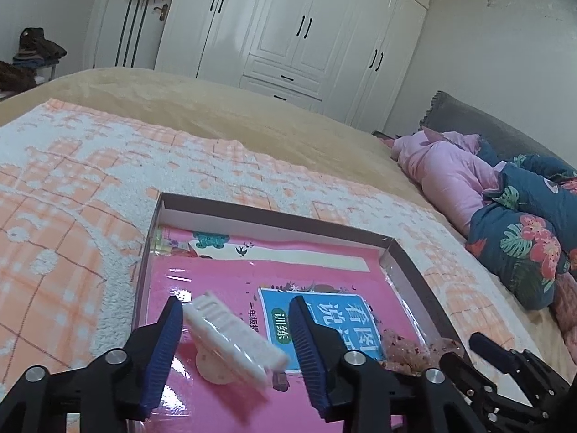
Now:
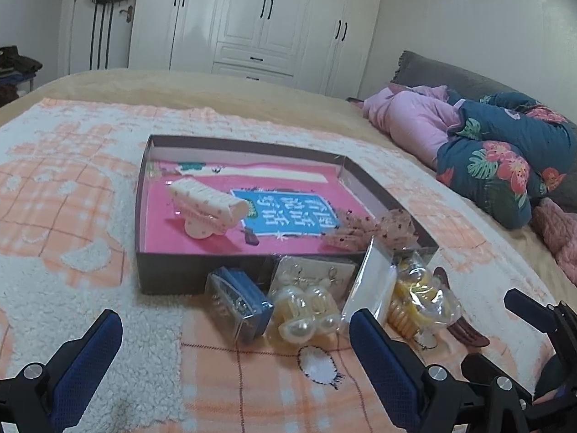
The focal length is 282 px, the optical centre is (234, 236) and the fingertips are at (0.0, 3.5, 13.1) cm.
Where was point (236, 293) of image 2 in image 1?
out of view
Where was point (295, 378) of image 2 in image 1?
out of view
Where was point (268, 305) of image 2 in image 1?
out of view
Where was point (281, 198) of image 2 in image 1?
[319, 304]
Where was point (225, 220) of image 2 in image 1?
[256, 384]
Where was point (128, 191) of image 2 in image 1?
[124, 279]
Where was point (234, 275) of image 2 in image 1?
out of view
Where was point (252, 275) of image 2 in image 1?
out of view
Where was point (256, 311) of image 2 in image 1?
out of view
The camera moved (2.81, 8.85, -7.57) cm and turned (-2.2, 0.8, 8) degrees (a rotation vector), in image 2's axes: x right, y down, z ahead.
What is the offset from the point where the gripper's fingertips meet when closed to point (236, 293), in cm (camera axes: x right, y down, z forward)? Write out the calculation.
In image 1: out of view, so can't triangulate
Depth ≈ 16.8 cm
Right of the camera = (x - centre x) × depth / focal length = (236 - 234) × 16.8 / 282 = 0.1 cm
Down from the camera = (y - centre y) × depth / focal length = (293 - 236) × 16.8 / 282 = 3.4 cm
From the fingertips = (right, down, depth) - fingertips = (0.1, 3.4, 16.8) - (0.0, 3.5, 13.1) = (0.1, -0.1, 3.7) cm
Would closing now pinch that exact spot? no
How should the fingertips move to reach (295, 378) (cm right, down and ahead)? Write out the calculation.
In image 1: out of view, so can't triangulate
Depth ≈ 15.5 cm
Right of the camera ≈ 3.8 cm
Down from the camera ≈ 8.7 cm
From the fingertips = (right, down, depth) - fingertips = (3.8, 8.7, 15.5) - (0.0, 3.5, 13.1) = (3.8, 5.2, 2.4) cm
Would closing now pinch that exact spot? no
